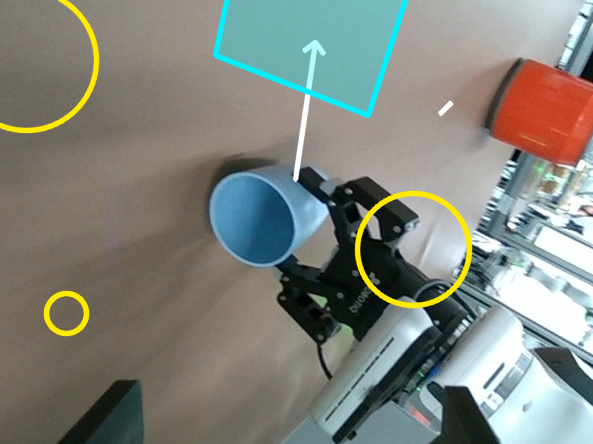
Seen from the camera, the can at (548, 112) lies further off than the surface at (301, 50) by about 0.551 metres.
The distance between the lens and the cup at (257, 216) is 0.458 metres.
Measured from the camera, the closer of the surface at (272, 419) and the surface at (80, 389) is the surface at (80, 389).
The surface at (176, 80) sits 0.343 metres from the camera.
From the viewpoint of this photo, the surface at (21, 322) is 0.337 metres away.
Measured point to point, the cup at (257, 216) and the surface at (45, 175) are 0.193 metres apart.
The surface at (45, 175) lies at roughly 0.300 metres from the camera.
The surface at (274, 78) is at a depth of 0.425 metres.
